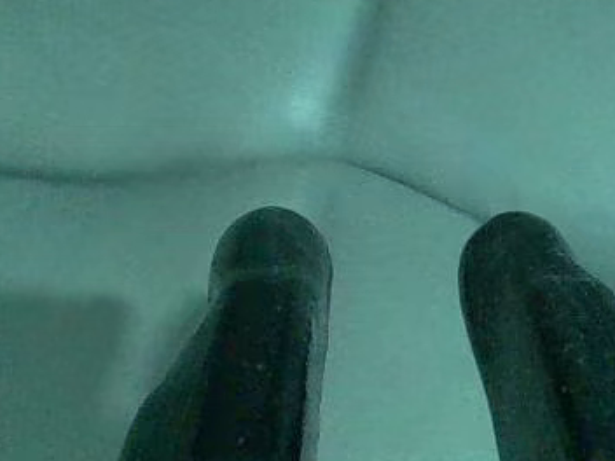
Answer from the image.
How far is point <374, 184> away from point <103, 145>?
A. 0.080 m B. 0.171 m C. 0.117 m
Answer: C. 0.117 m
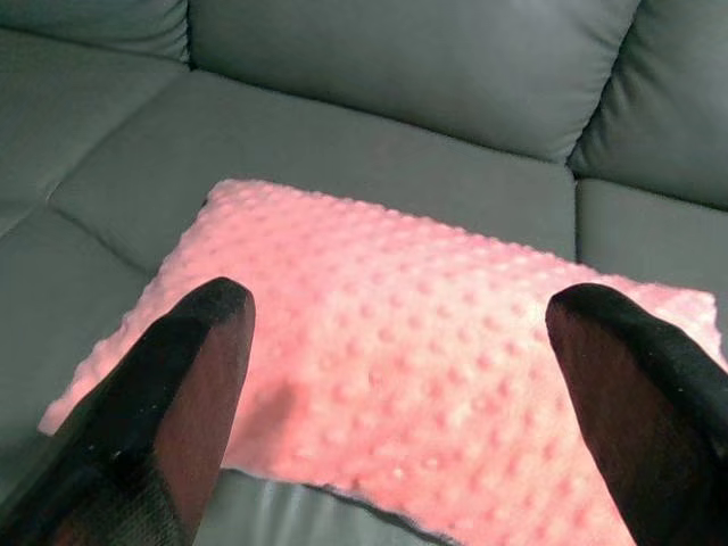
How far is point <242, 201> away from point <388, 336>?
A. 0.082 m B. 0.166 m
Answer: B. 0.166 m
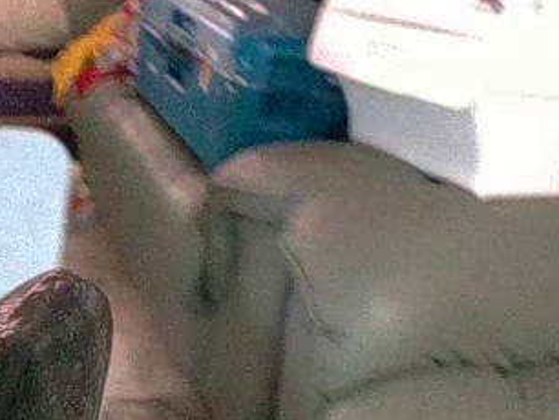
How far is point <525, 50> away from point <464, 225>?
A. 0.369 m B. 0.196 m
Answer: B. 0.196 m
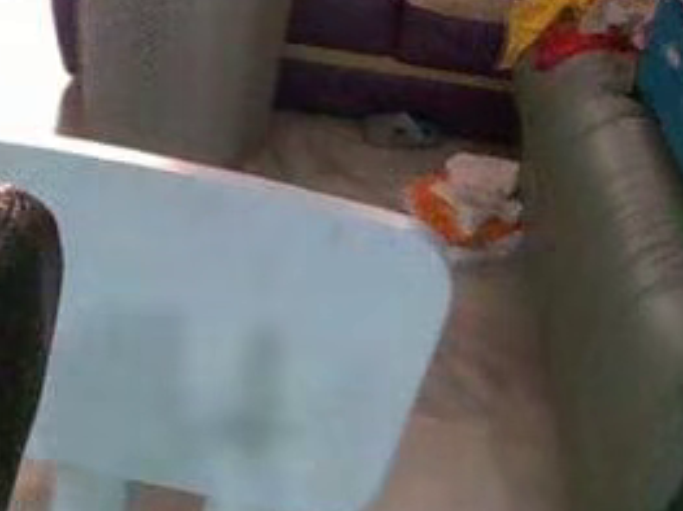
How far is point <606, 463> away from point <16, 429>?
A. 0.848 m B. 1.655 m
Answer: A. 0.848 m
